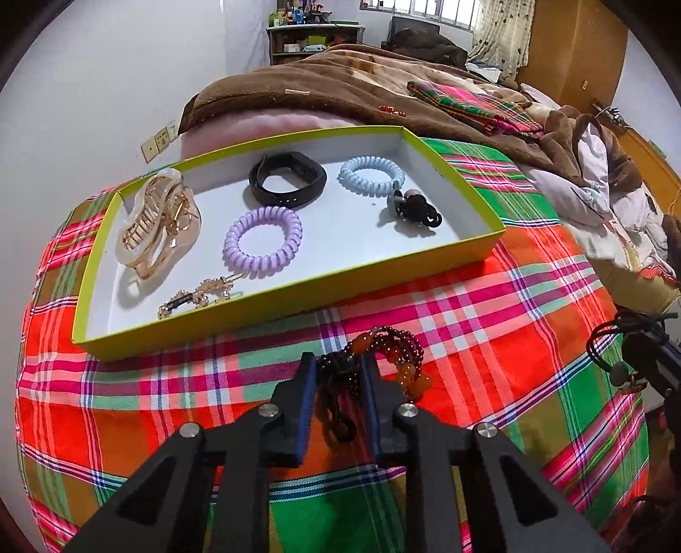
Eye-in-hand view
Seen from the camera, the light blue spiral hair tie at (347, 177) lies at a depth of 19.8 cm.
